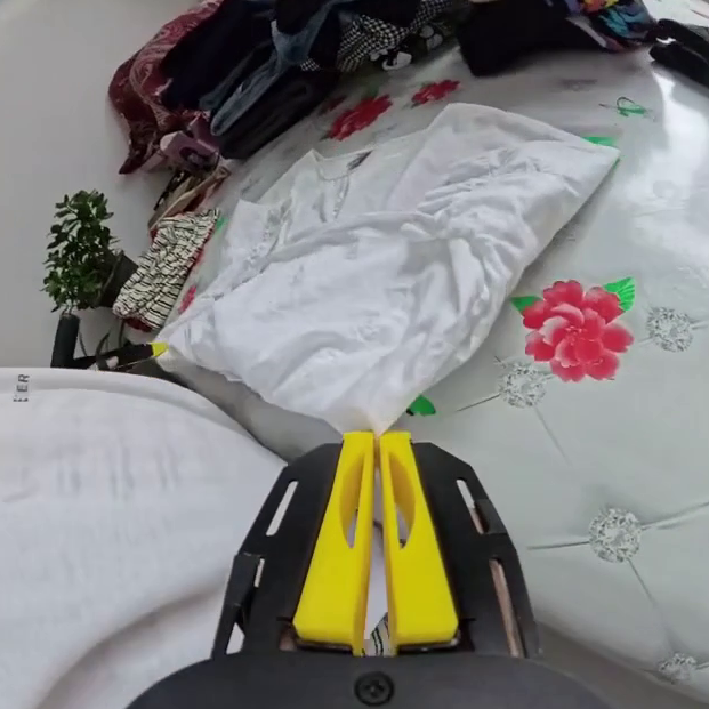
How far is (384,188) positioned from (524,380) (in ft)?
0.86

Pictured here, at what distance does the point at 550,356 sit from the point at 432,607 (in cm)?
17.9

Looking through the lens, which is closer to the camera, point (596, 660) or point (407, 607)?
point (407, 607)

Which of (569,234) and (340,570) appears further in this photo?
(569,234)

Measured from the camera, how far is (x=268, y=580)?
58 millimetres

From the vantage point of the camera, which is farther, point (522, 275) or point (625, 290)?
point (522, 275)

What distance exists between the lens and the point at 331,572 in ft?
0.20

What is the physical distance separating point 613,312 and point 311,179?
43.8cm

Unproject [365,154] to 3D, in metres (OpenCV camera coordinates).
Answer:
(0.013, -0.271, 0.403)

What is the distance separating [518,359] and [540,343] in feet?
0.06

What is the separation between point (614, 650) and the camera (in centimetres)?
9.3

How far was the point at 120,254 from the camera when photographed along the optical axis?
32.82 inches

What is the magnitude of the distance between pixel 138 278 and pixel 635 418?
955 mm

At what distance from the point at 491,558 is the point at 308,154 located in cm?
59.1

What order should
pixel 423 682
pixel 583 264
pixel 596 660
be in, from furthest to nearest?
pixel 583 264 → pixel 596 660 → pixel 423 682

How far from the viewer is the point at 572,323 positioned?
18.2 cm

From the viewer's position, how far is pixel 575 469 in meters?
0.15

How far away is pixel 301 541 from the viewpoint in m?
0.07

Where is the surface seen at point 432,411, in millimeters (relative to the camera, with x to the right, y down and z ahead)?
(55, 39, 219)

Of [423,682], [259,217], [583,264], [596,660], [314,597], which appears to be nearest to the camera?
[423,682]

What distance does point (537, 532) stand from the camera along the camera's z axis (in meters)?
0.15

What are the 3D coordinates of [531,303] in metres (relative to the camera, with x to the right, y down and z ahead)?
(0.119, -0.041, 0.204)

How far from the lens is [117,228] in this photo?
1053 mm
